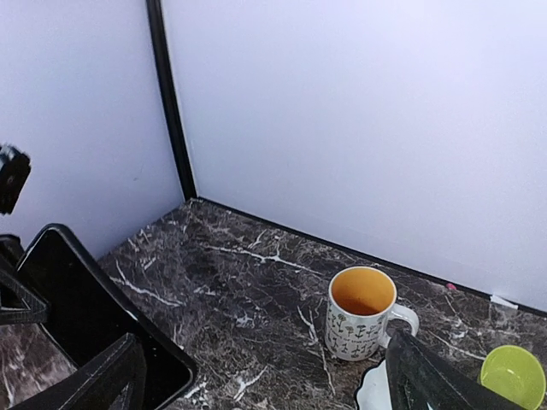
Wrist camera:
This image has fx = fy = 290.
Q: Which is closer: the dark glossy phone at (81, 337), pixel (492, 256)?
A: the dark glossy phone at (81, 337)
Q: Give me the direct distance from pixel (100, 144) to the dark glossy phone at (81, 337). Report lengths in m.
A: 0.576 m
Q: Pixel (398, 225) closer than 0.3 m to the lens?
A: no
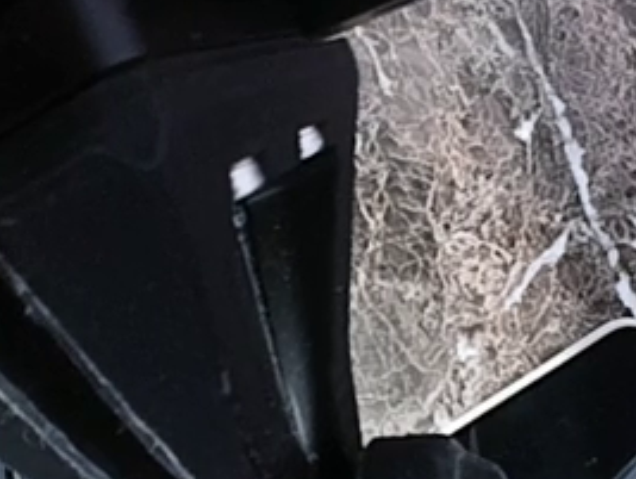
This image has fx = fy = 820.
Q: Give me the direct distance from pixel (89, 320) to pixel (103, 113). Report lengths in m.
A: 0.021 m
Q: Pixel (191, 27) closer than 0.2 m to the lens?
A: yes
